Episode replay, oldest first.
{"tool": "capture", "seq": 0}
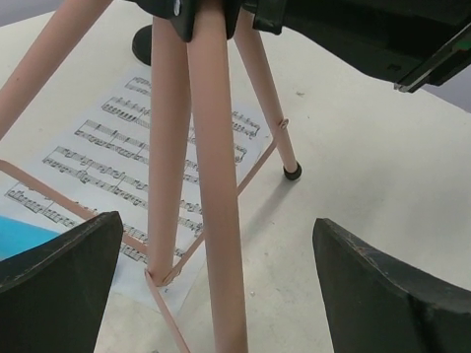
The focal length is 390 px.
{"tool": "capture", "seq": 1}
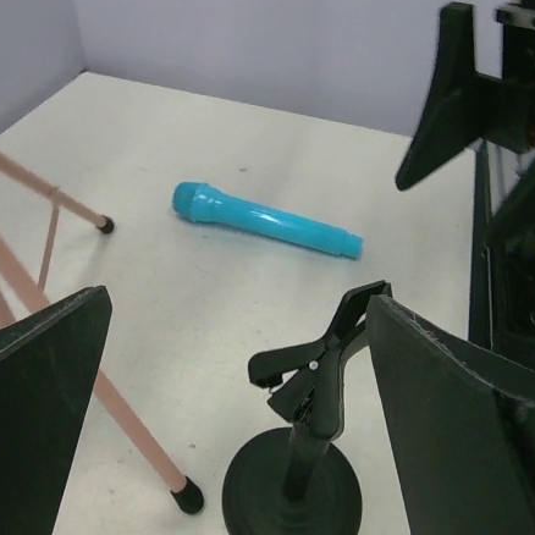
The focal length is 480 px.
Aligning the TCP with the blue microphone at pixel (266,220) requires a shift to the right.
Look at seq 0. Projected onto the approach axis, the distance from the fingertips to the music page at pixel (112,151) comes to 205 millimeters.
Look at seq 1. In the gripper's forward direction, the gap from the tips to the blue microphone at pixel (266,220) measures 304 millimeters.
